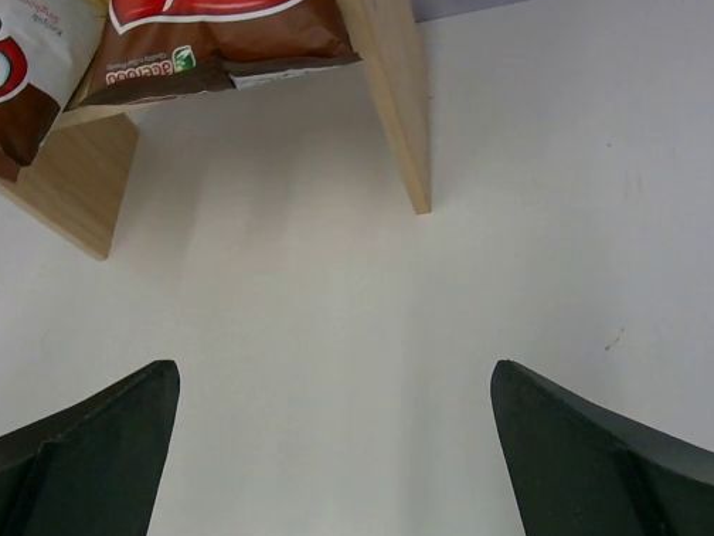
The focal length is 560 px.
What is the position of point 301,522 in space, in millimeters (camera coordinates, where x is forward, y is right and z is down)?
(442, -46, 209)

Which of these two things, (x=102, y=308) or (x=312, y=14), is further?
(x=102, y=308)

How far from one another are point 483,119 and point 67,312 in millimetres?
509

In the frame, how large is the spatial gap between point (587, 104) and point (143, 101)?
0.407 metres

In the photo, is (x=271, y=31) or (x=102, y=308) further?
(x=102, y=308)

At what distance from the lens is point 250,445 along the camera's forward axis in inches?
19.13

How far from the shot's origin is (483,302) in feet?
1.592

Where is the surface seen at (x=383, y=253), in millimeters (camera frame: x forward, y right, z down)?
(538, 25, -14)

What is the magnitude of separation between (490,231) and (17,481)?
476 mm

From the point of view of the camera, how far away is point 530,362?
1.474 feet

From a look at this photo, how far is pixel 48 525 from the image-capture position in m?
0.082

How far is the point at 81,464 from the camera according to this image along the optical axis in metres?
0.092

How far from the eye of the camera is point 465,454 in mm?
431

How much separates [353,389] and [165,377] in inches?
13.97

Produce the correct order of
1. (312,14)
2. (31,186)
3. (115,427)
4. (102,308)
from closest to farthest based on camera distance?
(115,427)
(312,14)
(31,186)
(102,308)

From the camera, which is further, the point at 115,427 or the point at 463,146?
the point at 463,146

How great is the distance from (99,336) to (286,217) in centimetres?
24.4

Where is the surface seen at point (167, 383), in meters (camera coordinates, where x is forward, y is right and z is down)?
(0.141, -0.049, 0.030)

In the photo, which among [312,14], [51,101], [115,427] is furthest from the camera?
[51,101]

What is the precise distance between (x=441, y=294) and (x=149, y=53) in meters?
0.301

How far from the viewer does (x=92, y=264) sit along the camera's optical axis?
65.0 cm

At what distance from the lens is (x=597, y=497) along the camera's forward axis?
0.089m

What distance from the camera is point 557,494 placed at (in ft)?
0.346
